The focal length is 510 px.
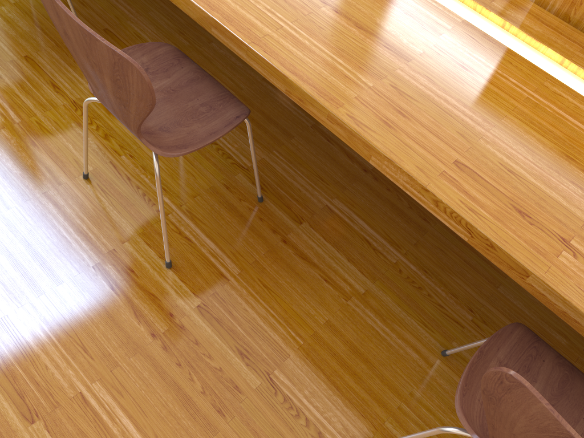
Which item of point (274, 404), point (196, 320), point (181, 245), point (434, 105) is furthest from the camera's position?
point (181, 245)

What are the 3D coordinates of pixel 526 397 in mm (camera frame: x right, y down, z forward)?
(310, 236, 671)

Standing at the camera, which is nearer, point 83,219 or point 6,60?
point 83,219

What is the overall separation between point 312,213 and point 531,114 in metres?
0.72

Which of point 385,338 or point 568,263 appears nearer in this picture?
point 568,263

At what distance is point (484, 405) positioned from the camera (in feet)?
2.58

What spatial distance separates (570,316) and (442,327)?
0.62 meters

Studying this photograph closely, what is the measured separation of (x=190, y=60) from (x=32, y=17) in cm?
96

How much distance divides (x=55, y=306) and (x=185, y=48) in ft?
3.66

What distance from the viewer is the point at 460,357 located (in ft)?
4.66

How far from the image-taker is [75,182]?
156 centimetres

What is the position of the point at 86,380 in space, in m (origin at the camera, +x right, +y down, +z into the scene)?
(-0.50, 0.40, 1.24)

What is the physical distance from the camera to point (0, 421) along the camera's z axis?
3.84ft

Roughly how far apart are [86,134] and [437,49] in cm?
94

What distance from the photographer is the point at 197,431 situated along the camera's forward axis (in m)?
1.22

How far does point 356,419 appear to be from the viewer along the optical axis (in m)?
1.29

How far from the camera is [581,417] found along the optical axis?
3.23 ft

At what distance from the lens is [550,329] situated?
59.4 inches

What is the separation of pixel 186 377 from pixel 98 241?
0.48 metres

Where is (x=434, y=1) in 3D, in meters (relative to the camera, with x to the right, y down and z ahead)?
(0.37, -0.56, 1.30)

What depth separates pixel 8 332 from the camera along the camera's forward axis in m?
1.28

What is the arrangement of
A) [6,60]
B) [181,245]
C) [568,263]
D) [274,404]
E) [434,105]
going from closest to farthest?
[568,263], [434,105], [274,404], [181,245], [6,60]

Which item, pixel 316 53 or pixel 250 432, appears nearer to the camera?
pixel 316 53
